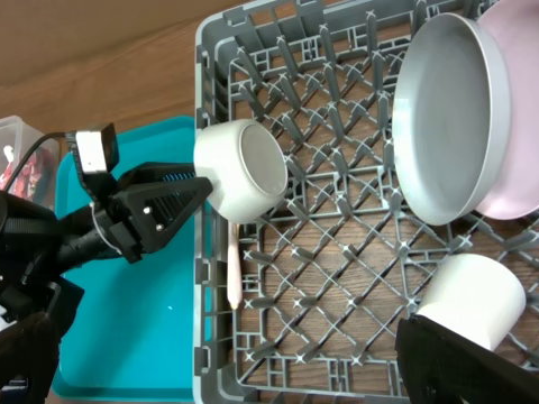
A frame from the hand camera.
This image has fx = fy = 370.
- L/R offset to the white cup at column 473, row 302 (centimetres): right 19.6
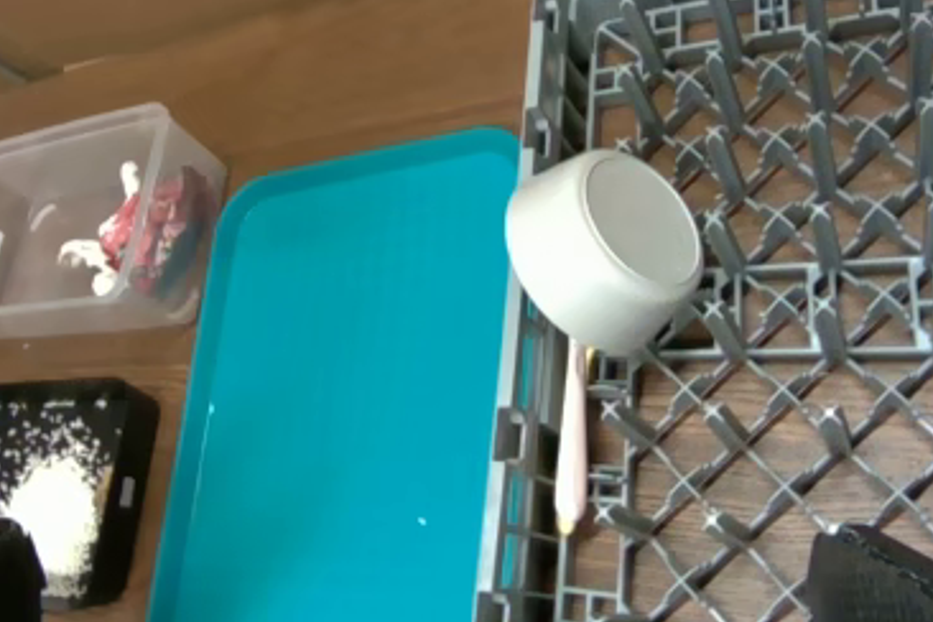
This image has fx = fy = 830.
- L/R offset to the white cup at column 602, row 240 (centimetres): right 9.0
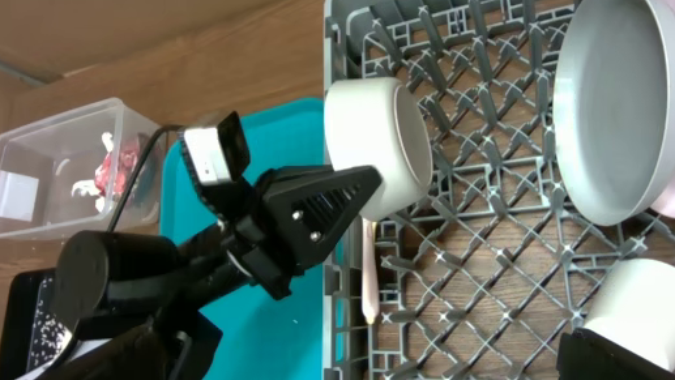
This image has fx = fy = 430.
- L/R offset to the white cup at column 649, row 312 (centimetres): right 19.9
